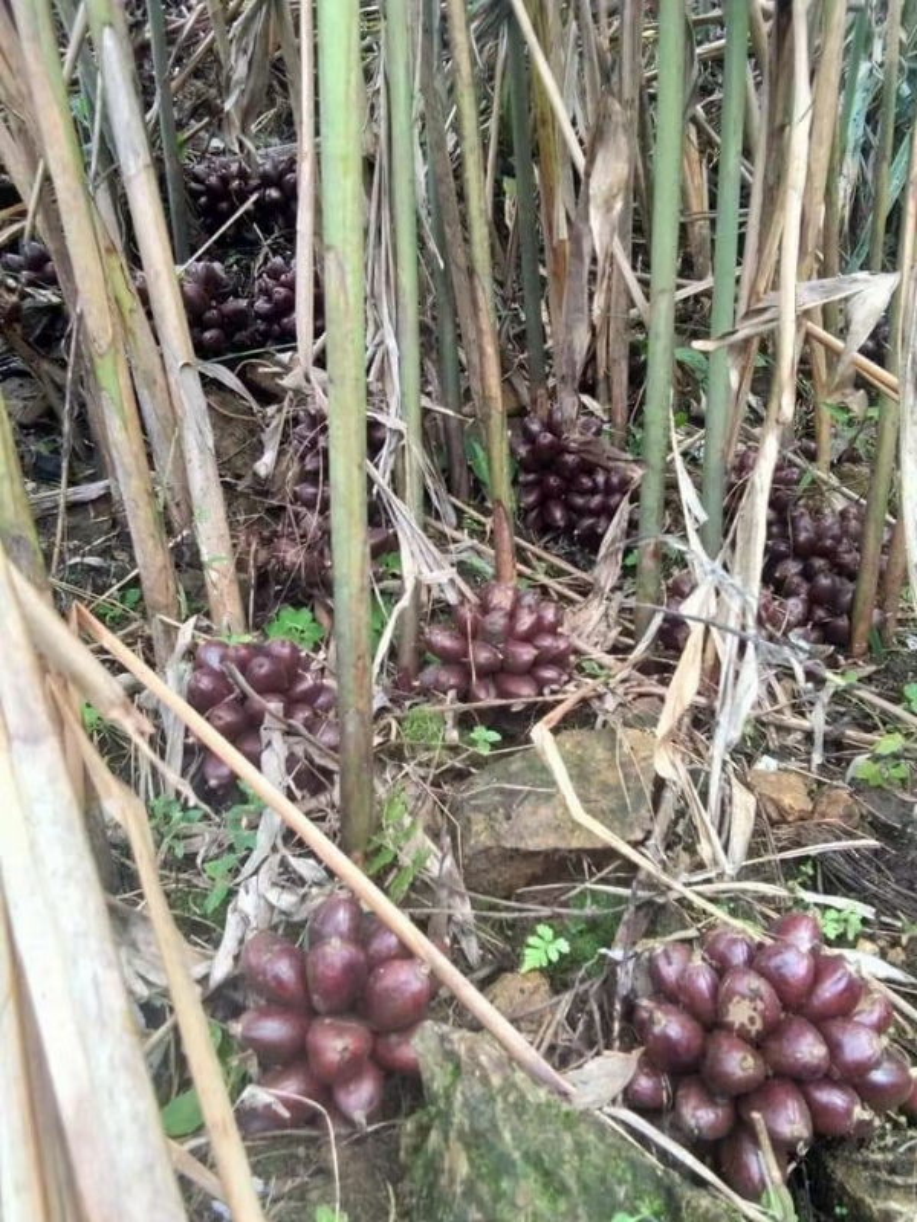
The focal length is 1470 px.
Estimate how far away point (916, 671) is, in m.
1.04
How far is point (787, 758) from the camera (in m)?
0.94
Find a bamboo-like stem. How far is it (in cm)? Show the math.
Pixel: (333, 853)
Opposite edges: (86, 614), (563, 1091)
Span in pixels = √((563 − 86)² + (1091 − 614)²) = 675 px
Physical span ≈ 29.8 cm
Distance from the camera = focal length × physical span ÷ span in pixels = 1470 × 29.8 ÷ 675 = 64.9 cm
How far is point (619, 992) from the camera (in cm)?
73.4
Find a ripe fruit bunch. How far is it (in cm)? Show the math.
Pixel: (329, 1018)
Opposite edges: (286, 1128), (369, 914)
Span in pixels = √((369 − 286)² + (1128 − 914)²) = 230 px
Physical span ≈ 10.7 cm
Distance from the camera = focal length × physical span ÷ span in pixels = 1470 × 10.7 ÷ 230 = 68.4 cm
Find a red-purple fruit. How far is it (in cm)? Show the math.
Pixel: (291, 1097)
Opposite edges: (243, 1126), (317, 1080)
Span in pixels = √((317 − 243)² + (1126 − 1080)²) = 87 px
Physical span ≈ 3.9 cm
Distance from the camera = focal length × physical span ÷ span in pixels = 1470 × 3.9 ÷ 87 = 65.9 cm
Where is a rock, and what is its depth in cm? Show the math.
Pixel: (541, 817)
Opposite edges: (462, 862), (654, 747)
Span in pixels = √((654 − 462)² + (862 − 747)²) = 224 px
Physical span ≈ 12.6 cm
Distance from the camera = focal length × physical span ÷ span in pixels = 1470 × 12.6 ÷ 224 = 82.7 cm
